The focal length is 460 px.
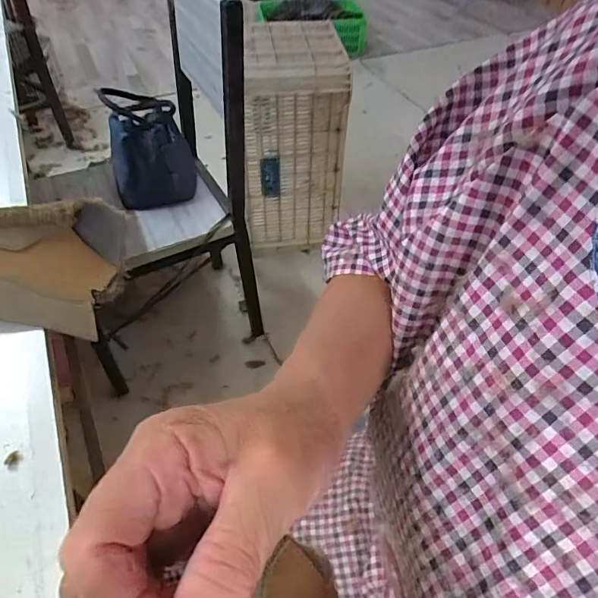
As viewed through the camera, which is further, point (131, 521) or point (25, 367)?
point (25, 367)

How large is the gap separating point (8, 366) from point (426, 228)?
358mm

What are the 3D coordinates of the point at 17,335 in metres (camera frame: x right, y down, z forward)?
(-0.252, 0.032, 0.412)

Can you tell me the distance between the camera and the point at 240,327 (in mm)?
1332

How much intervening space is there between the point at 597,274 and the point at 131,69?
2308mm

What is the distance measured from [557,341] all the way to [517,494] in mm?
71

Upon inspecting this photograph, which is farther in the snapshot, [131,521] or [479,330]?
[479,330]

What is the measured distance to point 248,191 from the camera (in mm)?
1301

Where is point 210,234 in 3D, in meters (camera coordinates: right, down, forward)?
(-0.187, -0.137, 0.971)

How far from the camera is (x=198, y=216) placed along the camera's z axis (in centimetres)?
98.9

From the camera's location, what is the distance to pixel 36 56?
159.1 cm

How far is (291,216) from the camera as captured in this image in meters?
1.419

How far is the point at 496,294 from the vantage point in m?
0.222

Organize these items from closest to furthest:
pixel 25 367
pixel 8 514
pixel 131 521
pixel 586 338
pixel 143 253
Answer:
pixel 131 521
pixel 586 338
pixel 8 514
pixel 25 367
pixel 143 253

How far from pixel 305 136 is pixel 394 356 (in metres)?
1.061

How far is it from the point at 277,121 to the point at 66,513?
3.579ft

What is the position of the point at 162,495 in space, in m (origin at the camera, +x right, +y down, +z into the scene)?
(-0.046, 0.067, 0.156)

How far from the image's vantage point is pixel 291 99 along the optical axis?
116.1 centimetres

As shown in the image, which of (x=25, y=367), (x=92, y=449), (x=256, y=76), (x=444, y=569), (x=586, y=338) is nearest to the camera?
(x=586, y=338)

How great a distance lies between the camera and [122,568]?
5.48 inches

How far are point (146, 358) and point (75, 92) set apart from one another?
162.5 centimetres

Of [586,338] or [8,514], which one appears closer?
[586,338]

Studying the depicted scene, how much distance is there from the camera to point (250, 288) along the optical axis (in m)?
1.142
